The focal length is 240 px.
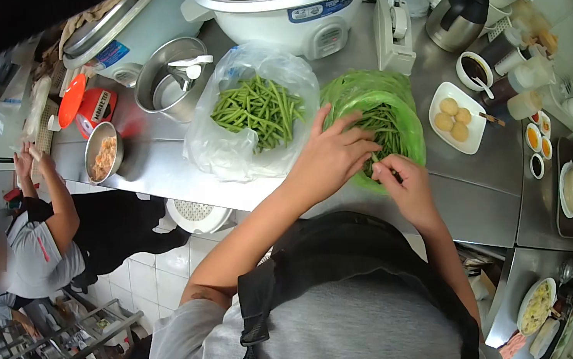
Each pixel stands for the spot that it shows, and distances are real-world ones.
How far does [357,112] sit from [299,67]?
0.14 metres

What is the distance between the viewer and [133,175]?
0.57 meters

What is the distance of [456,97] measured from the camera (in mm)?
420

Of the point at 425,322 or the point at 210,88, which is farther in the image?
the point at 210,88

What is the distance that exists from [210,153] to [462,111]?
1.777 ft

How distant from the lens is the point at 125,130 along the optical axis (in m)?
0.62

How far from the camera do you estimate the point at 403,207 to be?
0.974ft

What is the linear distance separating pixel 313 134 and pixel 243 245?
0.582 ft

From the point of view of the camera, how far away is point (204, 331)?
214 mm

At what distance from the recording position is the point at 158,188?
1.873ft

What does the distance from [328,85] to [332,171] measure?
0.24 metres

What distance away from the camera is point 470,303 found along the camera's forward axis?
0.25 meters

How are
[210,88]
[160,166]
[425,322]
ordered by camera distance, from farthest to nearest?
[160,166]
[210,88]
[425,322]

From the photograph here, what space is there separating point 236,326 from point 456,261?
0.31 meters

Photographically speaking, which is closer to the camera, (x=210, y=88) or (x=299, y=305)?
(x=299, y=305)

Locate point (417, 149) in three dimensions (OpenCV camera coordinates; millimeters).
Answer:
(247, -64, 403)

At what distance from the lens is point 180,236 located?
1.25m

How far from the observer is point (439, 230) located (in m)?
0.28

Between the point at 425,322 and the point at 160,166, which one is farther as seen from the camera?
the point at 160,166

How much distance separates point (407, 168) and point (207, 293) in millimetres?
332

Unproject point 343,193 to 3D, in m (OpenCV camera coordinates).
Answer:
(0.118, 0.029, 0.485)

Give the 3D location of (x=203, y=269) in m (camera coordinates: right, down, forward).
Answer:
(-0.127, 0.131, 0.325)

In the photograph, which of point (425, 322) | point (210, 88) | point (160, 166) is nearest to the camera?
point (425, 322)
